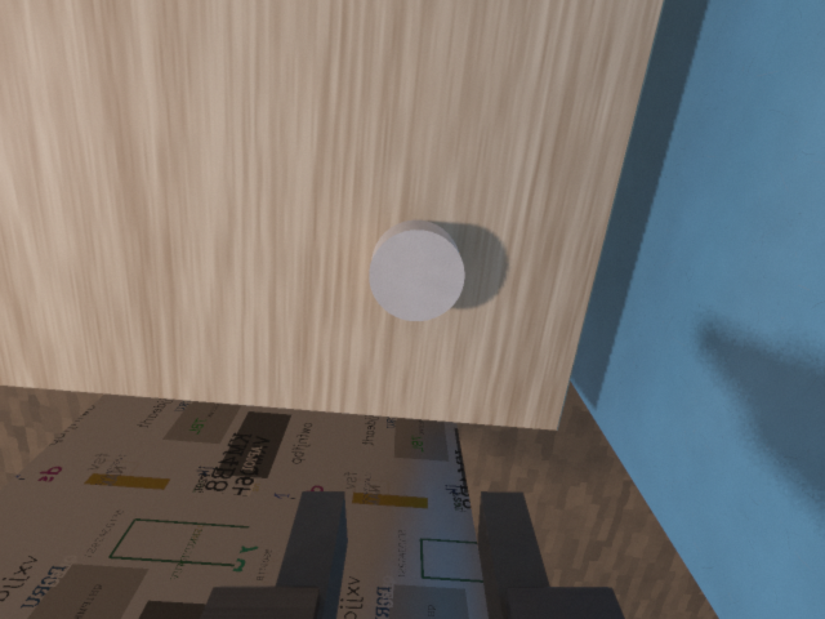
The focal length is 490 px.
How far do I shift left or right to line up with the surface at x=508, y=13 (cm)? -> 5.3 right
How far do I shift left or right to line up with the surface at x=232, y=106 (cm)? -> 10.6 left
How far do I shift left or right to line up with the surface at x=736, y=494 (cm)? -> 16.3 right
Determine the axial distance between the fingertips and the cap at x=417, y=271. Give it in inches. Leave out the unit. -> 7.3
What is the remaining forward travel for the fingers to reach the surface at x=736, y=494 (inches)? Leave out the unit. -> 3.7
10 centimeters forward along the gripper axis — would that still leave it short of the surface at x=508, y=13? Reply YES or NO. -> YES
